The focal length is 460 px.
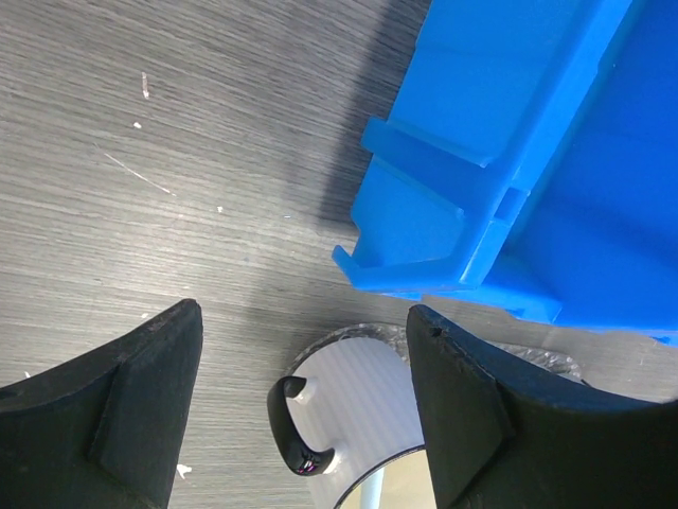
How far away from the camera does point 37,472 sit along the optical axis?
57 millimetres

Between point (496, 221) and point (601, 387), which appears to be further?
point (601, 387)

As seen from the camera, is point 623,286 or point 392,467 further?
point 392,467

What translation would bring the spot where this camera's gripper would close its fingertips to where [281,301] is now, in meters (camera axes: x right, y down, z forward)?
(-0.023, 0.009, 0.123)

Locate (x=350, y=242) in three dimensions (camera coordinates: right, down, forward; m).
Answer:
(0.006, -0.007, 0.271)

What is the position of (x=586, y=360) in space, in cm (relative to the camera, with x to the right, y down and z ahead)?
(21.8, 9.3, 41.6)

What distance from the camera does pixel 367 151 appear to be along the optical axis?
24.9 cm

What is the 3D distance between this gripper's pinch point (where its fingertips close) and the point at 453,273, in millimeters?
55

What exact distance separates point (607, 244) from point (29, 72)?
0.30 metres

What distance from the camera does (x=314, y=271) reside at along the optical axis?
27.1cm

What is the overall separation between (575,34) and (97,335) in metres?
0.25

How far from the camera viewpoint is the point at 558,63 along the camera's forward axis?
0.14 meters

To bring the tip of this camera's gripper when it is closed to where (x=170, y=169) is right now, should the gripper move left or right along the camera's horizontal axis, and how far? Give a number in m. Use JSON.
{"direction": "left", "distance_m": 0.069}

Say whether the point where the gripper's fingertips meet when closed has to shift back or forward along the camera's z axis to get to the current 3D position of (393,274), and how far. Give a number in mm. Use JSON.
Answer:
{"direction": "forward", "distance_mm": 44}

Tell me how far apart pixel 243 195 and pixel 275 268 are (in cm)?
4.8

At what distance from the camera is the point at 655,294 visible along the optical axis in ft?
0.78

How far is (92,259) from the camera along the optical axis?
0.721ft

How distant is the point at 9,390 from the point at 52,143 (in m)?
0.15

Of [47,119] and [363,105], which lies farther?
[363,105]

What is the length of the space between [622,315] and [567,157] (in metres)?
0.10

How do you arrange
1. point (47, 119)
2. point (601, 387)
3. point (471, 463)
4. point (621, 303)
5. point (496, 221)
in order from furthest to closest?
point (601, 387) → point (621, 303) → point (47, 119) → point (496, 221) → point (471, 463)

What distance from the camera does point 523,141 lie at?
0.15 m

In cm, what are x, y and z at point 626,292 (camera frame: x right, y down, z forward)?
(15.1, 2.0, 24.8)

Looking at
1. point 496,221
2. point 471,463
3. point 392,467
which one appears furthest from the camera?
point 392,467

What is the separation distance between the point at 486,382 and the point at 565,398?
1.4 cm

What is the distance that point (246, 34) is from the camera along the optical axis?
20.2 centimetres

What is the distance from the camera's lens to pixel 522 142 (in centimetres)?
14.7
